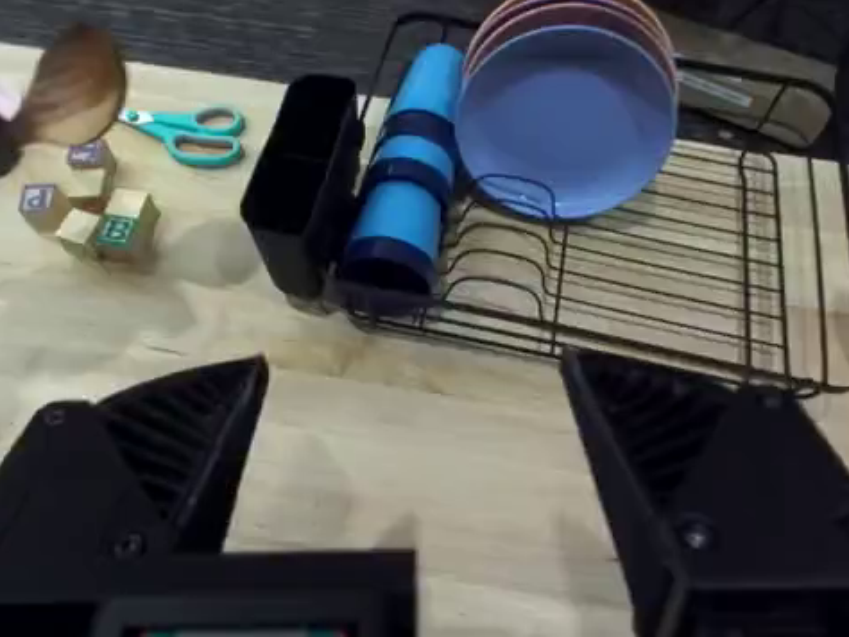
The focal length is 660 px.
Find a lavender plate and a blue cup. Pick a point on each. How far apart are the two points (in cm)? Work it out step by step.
Lavender plate: pixel (568, 110), depth: about 53.9 cm
Blue cup: pixel (407, 154), depth: about 53.1 cm
Gap in the image plane: about 13.8 cm
Depth gap = 53.9 - 53.1 = 0.8 cm
Total distance = sqrt(gap in the image plane^2 + depth gap^2) = sqrt(13.8^2 + 0.8^2) = 13.8 cm
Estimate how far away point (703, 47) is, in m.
1.826
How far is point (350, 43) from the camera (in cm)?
199.1
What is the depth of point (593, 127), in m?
0.545
